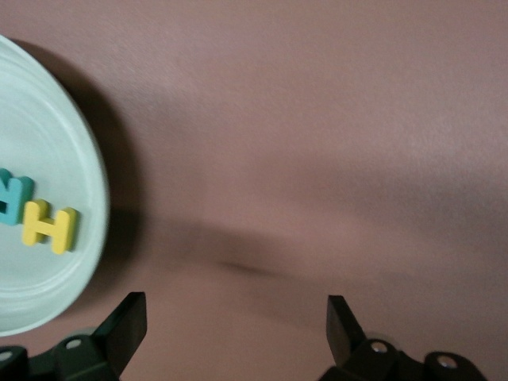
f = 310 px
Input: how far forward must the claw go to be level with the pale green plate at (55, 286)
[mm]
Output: 49 millimeters
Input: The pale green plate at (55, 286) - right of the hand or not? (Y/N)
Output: N
